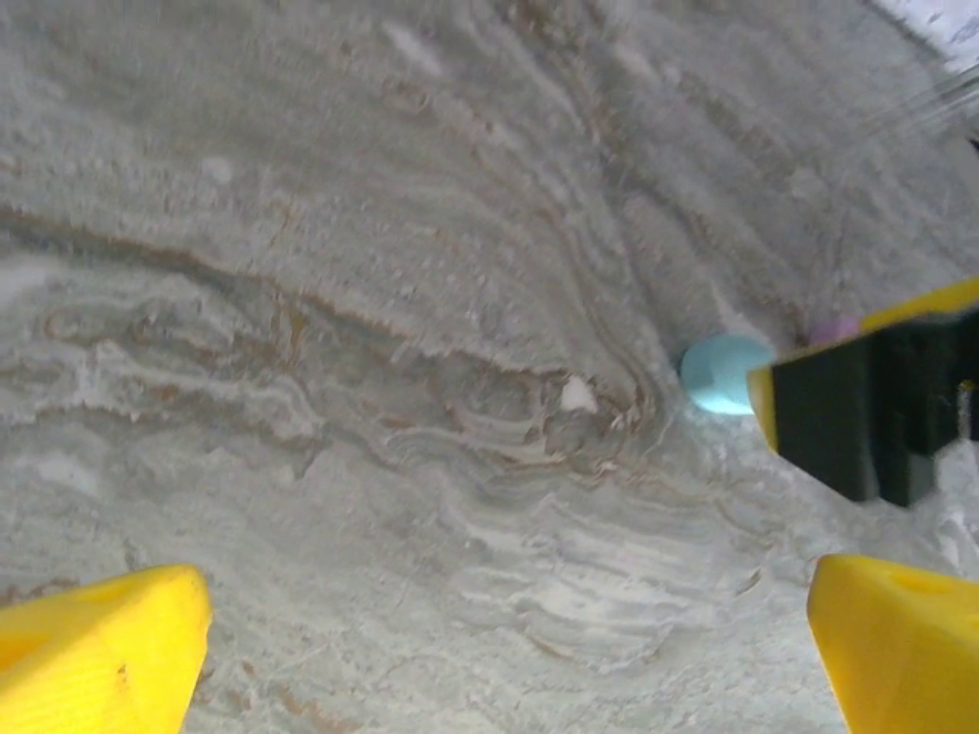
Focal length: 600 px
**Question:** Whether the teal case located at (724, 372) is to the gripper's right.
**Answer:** yep

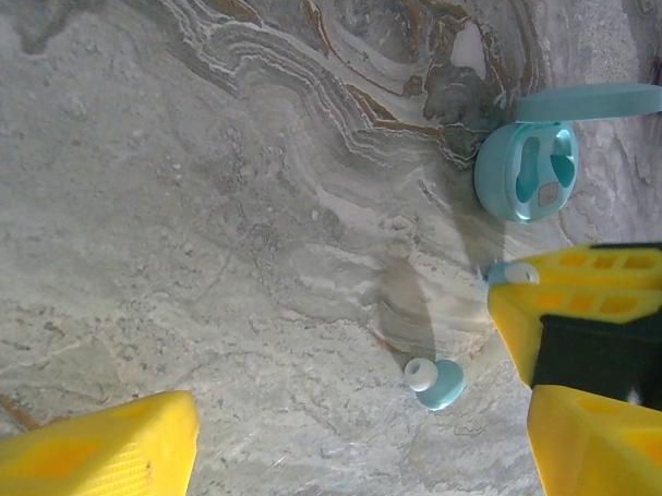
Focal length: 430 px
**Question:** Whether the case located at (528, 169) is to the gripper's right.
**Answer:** yep

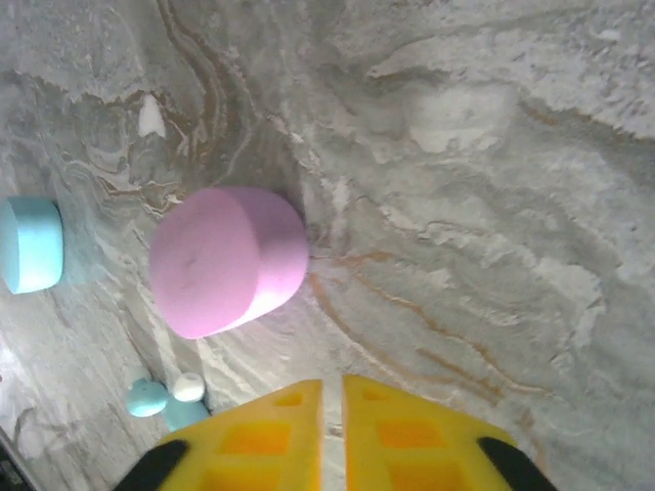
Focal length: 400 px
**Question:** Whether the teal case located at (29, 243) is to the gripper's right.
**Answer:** nope

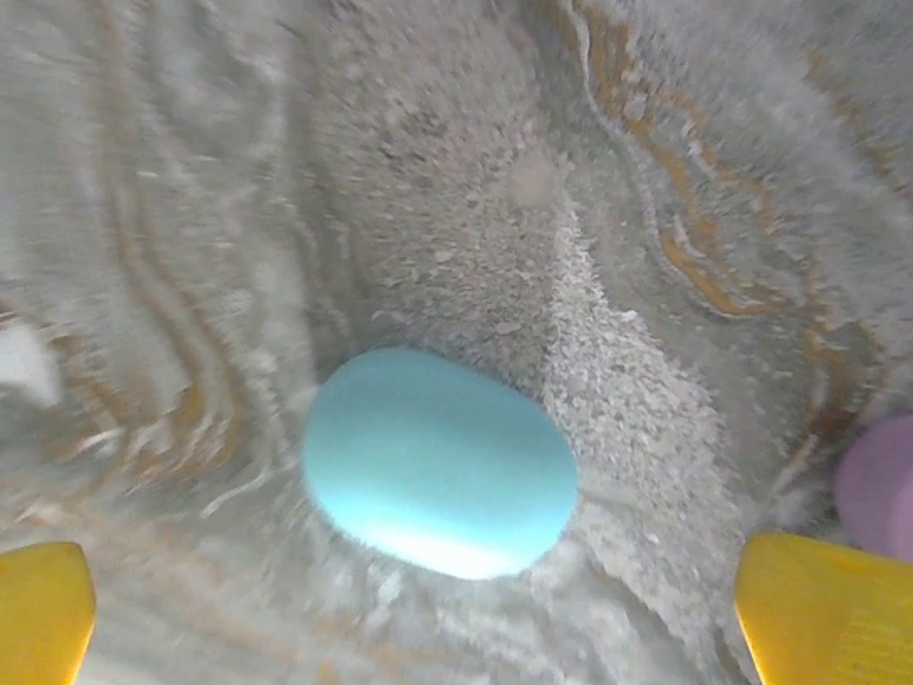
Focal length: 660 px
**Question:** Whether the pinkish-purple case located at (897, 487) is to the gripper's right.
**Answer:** yep

